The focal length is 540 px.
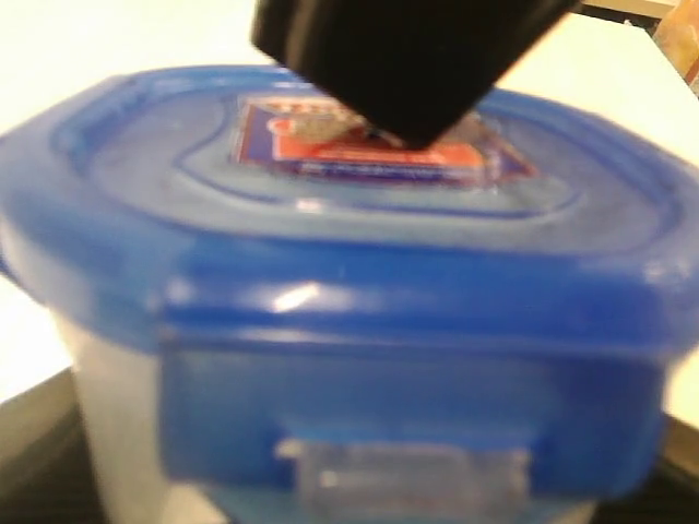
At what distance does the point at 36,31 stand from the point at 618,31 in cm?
60.6

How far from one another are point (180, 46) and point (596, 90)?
378 millimetres

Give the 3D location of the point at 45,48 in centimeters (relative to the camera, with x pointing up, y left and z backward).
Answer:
(14.9, 23.7, -42.7)

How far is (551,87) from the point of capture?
1.631 feet

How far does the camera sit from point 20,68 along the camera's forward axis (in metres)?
0.400

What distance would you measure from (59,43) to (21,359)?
30.9cm

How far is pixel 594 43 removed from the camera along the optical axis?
0.596 m

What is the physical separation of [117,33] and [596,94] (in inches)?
16.87

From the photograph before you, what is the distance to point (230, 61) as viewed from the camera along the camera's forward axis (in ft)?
1.489

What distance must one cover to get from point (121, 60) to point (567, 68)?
410 millimetres

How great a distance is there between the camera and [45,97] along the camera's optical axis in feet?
1.232

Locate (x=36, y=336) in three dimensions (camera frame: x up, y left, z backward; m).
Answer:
(-0.043, 0.135, -0.235)

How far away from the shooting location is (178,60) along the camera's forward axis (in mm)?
441

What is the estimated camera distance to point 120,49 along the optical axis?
44.2 cm

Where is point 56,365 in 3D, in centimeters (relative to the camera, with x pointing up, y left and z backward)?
(-5.3, 12.2, -22.8)

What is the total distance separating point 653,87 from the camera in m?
0.526

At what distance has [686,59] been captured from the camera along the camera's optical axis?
639 mm
